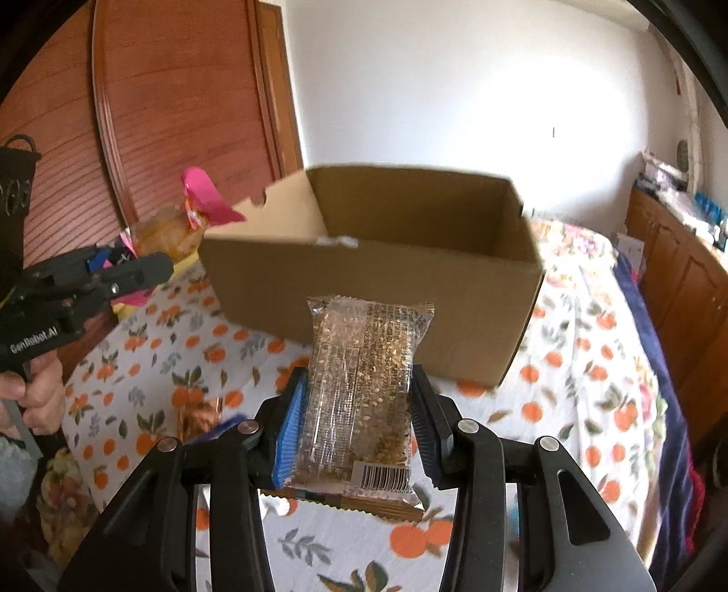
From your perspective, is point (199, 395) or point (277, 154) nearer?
point (199, 395)

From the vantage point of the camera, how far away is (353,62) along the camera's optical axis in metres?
1.443

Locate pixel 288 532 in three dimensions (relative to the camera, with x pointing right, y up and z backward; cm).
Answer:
(-4.7, -15.9, -14.0)

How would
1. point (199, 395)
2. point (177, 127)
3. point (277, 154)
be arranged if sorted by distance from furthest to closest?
1. point (277, 154)
2. point (177, 127)
3. point (199, 395)

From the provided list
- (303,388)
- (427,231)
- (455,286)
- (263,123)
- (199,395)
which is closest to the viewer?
(303,388)

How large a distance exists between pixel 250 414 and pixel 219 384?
54 millimetres

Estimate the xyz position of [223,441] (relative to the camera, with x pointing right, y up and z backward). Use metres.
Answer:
(-0.038, -0.040, -0.066)

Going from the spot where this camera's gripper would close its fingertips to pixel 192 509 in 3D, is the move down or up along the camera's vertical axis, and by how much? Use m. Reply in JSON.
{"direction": "down", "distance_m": 0.021}

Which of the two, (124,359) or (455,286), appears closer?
(455,286)

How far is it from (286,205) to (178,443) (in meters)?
0.358

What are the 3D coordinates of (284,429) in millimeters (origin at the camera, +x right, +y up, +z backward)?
(-22, -39, -78)

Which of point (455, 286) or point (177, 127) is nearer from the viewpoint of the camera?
point (455, 286)

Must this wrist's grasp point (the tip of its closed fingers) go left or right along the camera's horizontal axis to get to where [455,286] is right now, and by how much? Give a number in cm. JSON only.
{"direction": "right", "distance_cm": 6.0}

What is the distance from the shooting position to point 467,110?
1.403m

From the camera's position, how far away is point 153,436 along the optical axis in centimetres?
19.8

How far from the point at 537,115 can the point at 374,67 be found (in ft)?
3.707

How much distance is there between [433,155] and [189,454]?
6.680ft

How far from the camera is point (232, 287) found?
0.868ft

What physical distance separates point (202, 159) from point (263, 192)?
0.698 meters

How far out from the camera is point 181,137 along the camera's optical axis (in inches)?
26.17

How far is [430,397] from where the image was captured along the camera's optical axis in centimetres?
9.0

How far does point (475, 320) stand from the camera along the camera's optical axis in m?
0.178

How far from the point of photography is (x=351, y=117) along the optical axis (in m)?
1.747

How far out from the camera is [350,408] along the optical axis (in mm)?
98

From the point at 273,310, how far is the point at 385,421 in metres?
0.191

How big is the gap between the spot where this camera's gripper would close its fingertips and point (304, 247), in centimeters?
10.4

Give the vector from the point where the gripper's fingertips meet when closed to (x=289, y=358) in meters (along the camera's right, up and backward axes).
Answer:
(-0.069, -0.020, -0.142)
